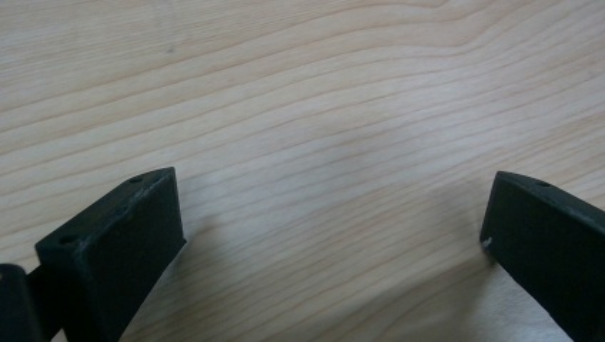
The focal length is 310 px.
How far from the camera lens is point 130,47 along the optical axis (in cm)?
13.9

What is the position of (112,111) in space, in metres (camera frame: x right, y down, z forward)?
(-0.077, -0.024, 0.125)

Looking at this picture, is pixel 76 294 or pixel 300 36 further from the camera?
pixel 300 36

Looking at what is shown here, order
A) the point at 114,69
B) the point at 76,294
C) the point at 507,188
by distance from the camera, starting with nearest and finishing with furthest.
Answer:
the point at 76,294, the point at 507,188, the point at 114,69

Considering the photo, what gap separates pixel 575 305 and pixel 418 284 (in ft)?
0.122

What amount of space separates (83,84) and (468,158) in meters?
0.158

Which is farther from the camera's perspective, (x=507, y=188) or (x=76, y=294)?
(x=507, y=188)

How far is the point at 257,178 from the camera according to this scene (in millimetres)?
110

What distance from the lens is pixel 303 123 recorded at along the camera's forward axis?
119 millimetres

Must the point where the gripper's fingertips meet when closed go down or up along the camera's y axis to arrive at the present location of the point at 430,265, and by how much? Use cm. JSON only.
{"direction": "down", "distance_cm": 2.2}

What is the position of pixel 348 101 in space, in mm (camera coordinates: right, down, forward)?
(18, -27, 122)

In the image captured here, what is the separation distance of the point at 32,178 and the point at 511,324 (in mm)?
167

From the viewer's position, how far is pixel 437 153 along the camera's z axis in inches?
4.37

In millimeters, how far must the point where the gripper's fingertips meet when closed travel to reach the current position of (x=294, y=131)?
26

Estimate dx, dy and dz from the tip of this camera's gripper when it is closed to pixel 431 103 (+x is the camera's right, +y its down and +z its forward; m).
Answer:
(0.040, -0.034, 0.006)

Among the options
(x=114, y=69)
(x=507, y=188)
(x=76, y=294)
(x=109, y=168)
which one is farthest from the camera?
(x=114, y=69)

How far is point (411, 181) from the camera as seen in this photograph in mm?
107

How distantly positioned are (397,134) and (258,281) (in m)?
0.071

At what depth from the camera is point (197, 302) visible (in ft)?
0.308

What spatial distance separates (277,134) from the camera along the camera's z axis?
0.117 metres

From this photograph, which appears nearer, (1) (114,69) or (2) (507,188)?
(2) (507,188)

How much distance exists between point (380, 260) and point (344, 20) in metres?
0.106

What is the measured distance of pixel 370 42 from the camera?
13.4 cm

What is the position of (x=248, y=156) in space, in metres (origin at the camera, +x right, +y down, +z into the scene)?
(-0.020, -0.006, 0.114)

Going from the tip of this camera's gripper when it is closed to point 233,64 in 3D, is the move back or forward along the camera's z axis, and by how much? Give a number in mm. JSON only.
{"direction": "forward", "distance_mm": 19}

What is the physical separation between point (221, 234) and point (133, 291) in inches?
1.45

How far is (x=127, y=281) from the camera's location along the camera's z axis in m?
0.065
